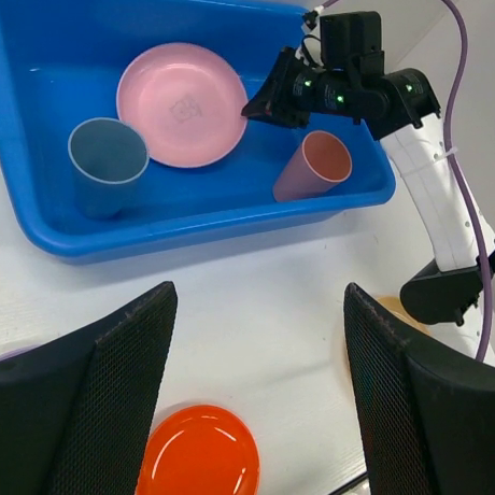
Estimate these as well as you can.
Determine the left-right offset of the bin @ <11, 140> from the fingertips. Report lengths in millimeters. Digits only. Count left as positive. 259
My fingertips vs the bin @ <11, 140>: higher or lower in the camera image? lower
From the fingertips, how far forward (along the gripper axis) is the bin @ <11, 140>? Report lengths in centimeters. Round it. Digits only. 26
